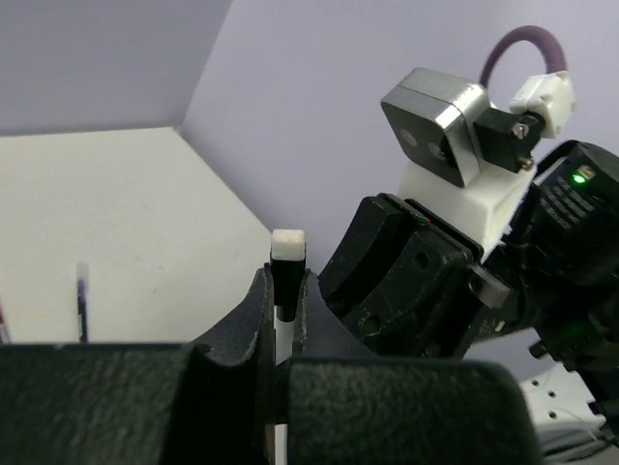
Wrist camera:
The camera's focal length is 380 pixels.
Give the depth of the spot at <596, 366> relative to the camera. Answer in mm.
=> 234 millimeters
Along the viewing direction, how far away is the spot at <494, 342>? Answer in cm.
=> 68.3 centimeters
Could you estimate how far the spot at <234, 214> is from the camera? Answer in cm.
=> 79.0 centimeters
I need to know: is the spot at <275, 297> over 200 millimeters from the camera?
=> nope
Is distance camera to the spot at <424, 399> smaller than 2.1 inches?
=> yep
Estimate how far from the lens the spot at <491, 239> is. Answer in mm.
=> 159 millimeters
